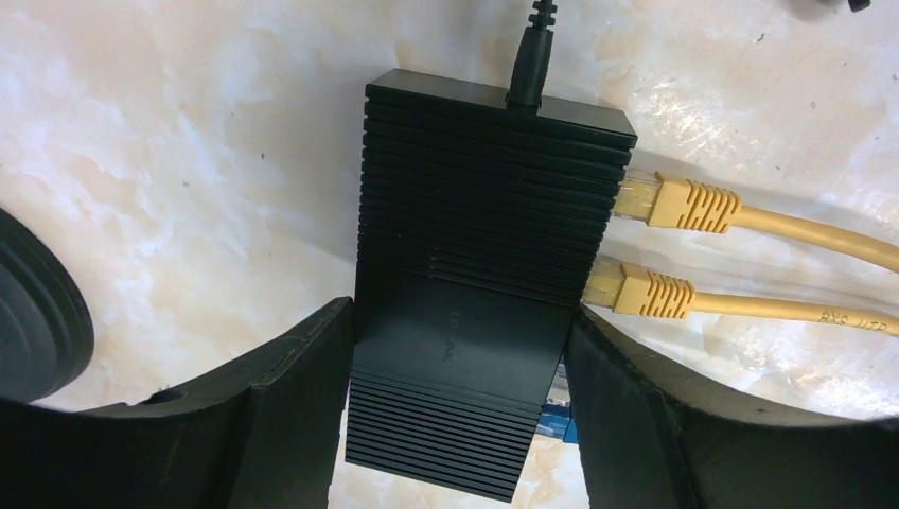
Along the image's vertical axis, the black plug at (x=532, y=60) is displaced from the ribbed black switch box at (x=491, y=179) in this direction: up.
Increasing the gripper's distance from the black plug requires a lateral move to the left.
